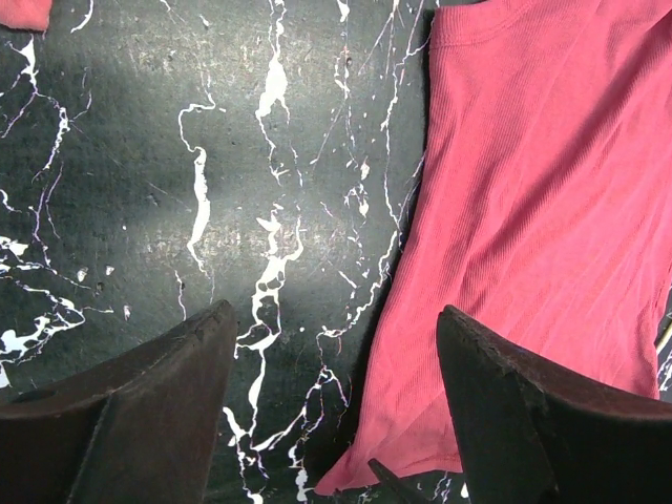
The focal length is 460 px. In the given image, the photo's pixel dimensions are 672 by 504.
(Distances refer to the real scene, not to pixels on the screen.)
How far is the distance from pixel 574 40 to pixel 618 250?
7.35 inches

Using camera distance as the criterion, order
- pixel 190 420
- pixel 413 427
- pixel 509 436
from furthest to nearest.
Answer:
pixel 413 427 → pixel 190 420 → pixel 509 436

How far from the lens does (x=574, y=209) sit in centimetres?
34.2

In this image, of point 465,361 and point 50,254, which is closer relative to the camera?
point 465,361

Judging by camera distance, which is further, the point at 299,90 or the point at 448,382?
the point at 299,90

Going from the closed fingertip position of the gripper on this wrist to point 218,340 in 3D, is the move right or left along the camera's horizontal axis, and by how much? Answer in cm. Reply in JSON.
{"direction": "left", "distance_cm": 3.3}

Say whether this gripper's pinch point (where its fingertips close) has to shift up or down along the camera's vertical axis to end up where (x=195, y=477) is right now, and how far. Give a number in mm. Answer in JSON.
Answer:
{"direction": "down", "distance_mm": 36}

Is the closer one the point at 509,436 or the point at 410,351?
the point at 509,436

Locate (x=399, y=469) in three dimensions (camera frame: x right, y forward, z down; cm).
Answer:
(4.9, 34.8, 16.9)

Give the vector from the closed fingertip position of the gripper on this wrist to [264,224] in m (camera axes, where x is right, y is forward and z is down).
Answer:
(-0.038, 0.096, -0.034)

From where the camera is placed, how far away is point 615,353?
432mm

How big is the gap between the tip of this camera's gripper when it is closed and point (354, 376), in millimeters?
169

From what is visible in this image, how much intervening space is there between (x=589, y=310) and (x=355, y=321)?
0.765 ft

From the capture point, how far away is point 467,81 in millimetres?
265

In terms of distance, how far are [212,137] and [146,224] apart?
53 mm

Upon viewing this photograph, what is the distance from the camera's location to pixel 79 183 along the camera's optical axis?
203 millimetres

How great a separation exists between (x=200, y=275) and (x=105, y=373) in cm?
15.4

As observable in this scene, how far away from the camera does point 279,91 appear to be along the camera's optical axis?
0.745ft

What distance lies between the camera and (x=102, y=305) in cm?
22.3

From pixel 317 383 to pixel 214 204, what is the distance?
0.446 ft

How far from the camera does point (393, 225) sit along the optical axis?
28.0 centimetres

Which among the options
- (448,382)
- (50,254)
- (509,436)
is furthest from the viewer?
(50,254)

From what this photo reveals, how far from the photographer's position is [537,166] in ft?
1.020

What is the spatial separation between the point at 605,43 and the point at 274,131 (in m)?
0.239

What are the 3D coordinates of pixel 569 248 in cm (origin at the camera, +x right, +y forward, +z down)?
(18.4, 35.4, -0.3)

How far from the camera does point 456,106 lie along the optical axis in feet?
0.876

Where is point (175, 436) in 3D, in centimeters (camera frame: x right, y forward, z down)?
(-3.4, 9.7, 4.0)
